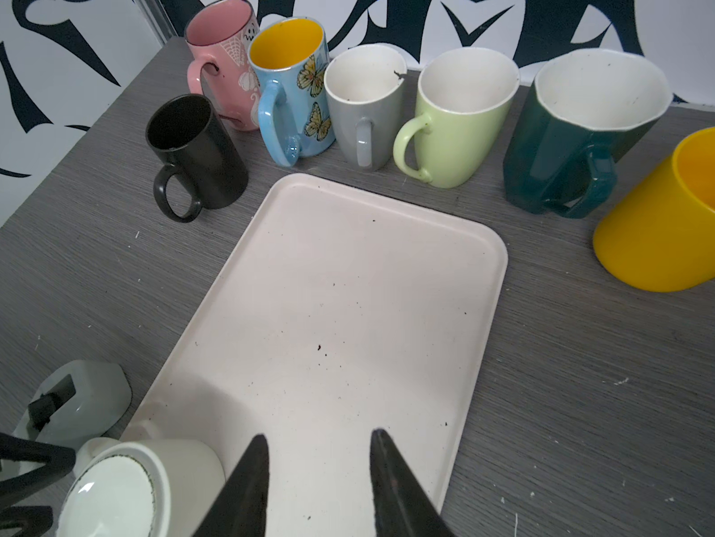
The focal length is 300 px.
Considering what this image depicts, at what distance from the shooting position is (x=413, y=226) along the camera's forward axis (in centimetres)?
33.6

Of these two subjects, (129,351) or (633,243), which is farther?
(129,351)

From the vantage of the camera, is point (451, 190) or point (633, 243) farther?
point (451, 190)

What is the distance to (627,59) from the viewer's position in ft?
0.817

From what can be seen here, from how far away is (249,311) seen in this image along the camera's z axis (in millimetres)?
311

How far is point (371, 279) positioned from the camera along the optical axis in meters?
0.315

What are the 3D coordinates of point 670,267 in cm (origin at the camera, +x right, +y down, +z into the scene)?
(23.3, 0.0, 25.4)

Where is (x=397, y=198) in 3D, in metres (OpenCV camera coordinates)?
(0.043, -0.076, 0.357)

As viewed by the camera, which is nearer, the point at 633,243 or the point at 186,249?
the point at 633,243

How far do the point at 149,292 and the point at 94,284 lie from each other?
86mm

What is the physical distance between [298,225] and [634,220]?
0.978 feet

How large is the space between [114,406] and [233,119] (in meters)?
0.346

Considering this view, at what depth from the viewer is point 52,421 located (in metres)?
0.235

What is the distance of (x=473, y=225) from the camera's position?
320 mm

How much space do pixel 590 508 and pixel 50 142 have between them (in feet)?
2.730

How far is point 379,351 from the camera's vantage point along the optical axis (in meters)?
0.285

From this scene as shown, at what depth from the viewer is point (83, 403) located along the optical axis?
24.1 cm
